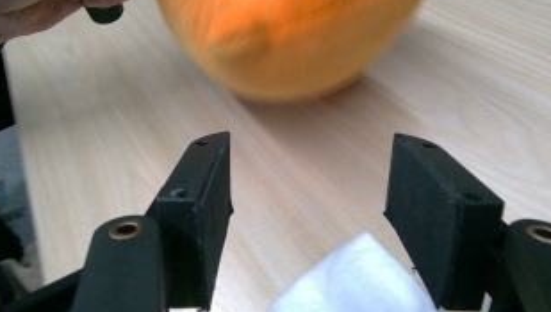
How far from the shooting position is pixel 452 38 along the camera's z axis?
25.1cm

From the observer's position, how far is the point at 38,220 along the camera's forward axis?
25.1 centimetres

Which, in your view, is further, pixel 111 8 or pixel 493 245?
pixel 111 8

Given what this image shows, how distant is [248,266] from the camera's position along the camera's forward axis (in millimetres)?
192

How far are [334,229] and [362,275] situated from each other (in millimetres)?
31

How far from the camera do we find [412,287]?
0.156 metres

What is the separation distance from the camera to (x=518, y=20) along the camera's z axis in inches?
9.59

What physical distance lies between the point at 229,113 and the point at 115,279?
21.4cm

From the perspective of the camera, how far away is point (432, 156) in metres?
0.085

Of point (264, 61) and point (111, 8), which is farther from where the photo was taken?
point (111, 8)

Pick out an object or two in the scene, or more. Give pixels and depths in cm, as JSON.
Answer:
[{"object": "toy", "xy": [287, 11], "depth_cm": 15.8}, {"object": "white tissue", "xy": [359, 302], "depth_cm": 16.0}]

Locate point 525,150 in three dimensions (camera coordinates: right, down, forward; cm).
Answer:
(12.2, -0.3, 18.9)

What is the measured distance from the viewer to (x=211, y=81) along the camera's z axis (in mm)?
293

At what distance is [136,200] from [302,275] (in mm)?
116

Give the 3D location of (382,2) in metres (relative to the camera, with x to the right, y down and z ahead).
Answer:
(0.047, -0.068, 0.168)

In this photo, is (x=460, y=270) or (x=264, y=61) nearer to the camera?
(x=460, y=270)

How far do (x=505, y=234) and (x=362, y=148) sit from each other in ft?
0.491

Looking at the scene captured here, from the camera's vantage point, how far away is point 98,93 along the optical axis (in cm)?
32.6
